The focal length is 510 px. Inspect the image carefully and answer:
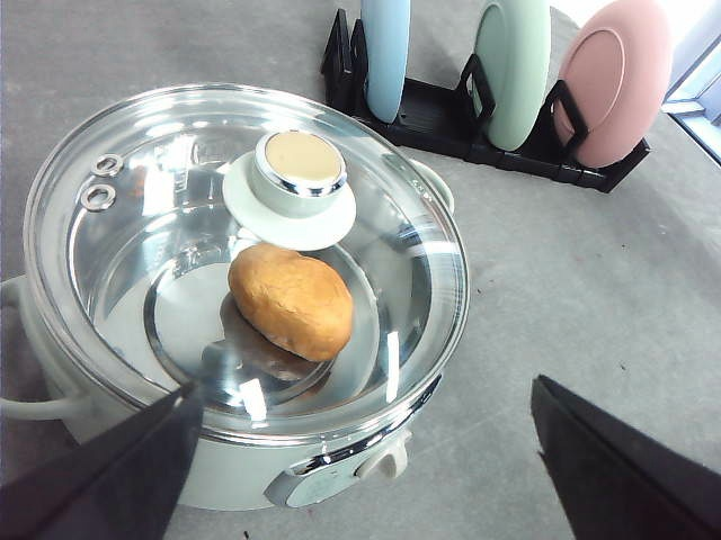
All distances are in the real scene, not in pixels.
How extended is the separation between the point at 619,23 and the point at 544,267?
0.954 feet

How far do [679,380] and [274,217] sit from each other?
49.0 centimetres

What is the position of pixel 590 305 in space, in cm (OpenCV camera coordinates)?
(23.6, 4.0, 56.3)

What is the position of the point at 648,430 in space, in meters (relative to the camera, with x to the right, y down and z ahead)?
(0.258, 0.153, 0.487)

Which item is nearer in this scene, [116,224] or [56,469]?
[56,469]

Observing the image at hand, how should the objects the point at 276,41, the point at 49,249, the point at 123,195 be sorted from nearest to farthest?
the point at 49,249 → the point at 123,195 → the point at 276,41

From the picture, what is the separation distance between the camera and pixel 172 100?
32.2 cm

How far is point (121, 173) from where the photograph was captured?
30.2cm

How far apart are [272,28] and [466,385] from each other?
1.710 feet

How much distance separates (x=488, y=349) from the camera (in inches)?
18.83

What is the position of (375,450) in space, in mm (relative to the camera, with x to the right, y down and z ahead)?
(0, 95, 269)

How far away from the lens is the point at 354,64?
56.7 cm

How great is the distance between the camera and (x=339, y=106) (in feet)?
1.88

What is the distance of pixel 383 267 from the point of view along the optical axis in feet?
1.29

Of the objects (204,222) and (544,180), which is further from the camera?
(544,180)

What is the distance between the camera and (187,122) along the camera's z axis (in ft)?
1.09

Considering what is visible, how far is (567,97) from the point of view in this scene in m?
0.67

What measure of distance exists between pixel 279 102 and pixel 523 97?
0.30 m

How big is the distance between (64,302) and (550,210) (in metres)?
0.55

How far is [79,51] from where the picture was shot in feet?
1.74

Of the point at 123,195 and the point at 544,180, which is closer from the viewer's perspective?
the point at 123,195

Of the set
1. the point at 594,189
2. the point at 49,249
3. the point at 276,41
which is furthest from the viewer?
the point at 594,189

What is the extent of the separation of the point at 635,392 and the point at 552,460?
0.46m
